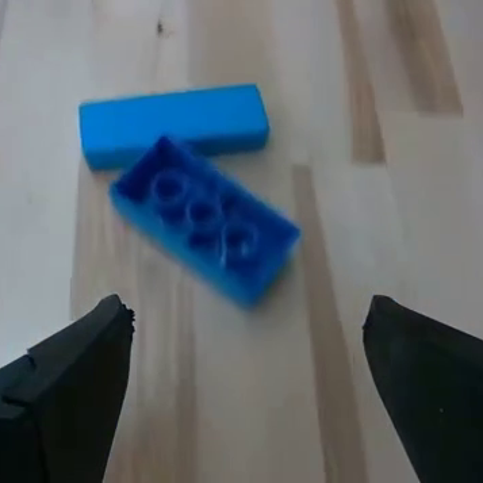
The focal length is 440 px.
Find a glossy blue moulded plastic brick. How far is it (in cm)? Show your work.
Location: (230, 237)
Opposite edges: (131, 165), (277, 272)
Size in the image = sqrt((277 - 131)**2 + (272 - 165)**2) = 181 px
Actual size ~ 6.5 cm
Depth = focal length * actual size / size in the image = 440 * 6.5 / 181 = 15.8 cm
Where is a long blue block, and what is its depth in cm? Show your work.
Location: (215, 118)
Opposite edges: (82, 137), (266, 116)
Size in the image = sqrt((266 - 82)**2 + (137 - 116)**2) = 185 px
Actual size ~ 7.5 cm
Depth = focal length * actual size / size in the image = 440 * 7.5 / 185 = 17.8 cm
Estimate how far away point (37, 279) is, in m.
0.17
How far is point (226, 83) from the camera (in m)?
0.20
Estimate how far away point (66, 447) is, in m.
0.07
